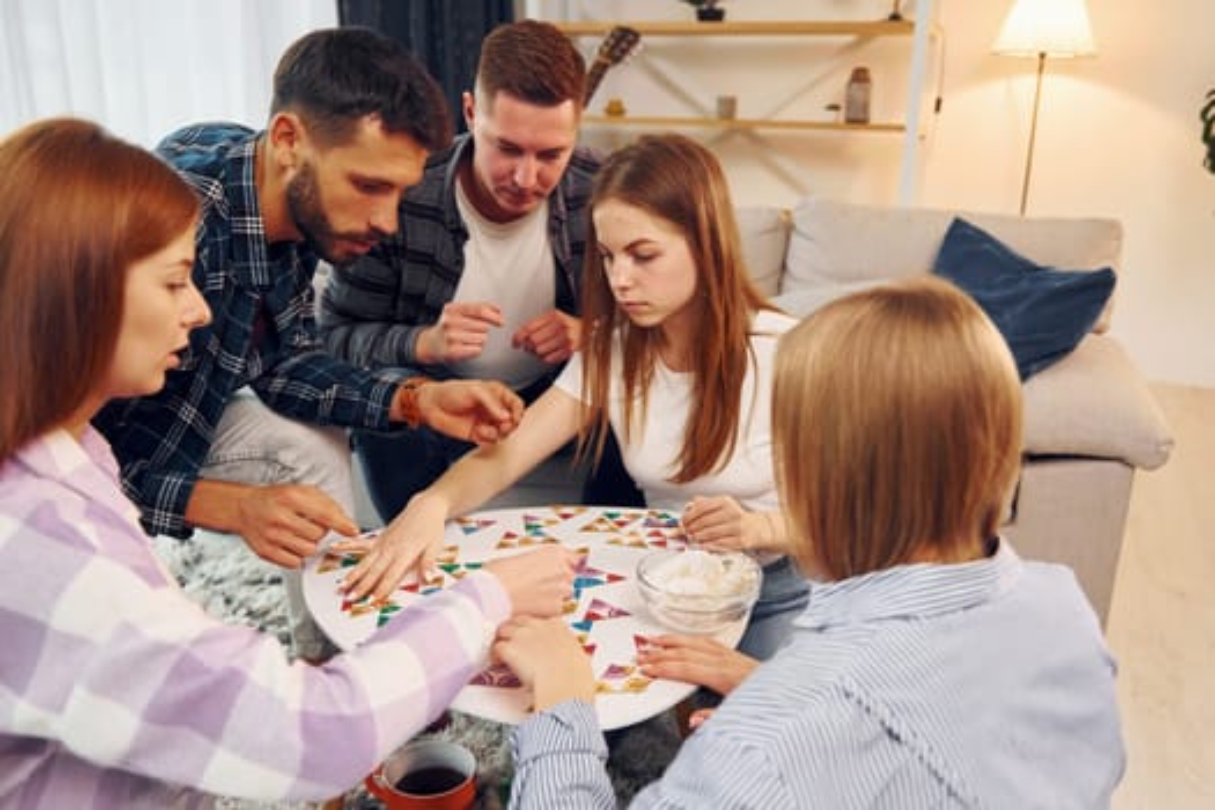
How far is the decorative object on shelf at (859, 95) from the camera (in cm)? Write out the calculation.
Edge pixels: (859, 66), (857, 124)
Actual size ≈ 22.0 cm
Apparent size = √((859 - 857)² + (124 - 66)²) = 58 px
Focal length ≈ 1030 px
Distance = focal length · actual size / apparent size = 1030 · 22.0 / 58 = 390.7 cm
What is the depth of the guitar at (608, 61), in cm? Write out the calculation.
Edge pixels: (641, 34), (583, 103)
Actual size ≈ 27.9 cm
Apparent size = √((641 - 583)² + (103 - 34)²) = 90 px
Distance = focal length · actual size / apparent size = 1030 · 27.9 / 90 = 319.3 cm
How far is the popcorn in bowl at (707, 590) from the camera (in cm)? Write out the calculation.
Edge pixels: (637, 587), (761, 587)
Actual size ≈ 14.4 cm
Apparent size = 761 - 637 = 124 px
Distance = focal length · actual size / apparent size = 1030 · 14.4 / 124 = 119.6 cm
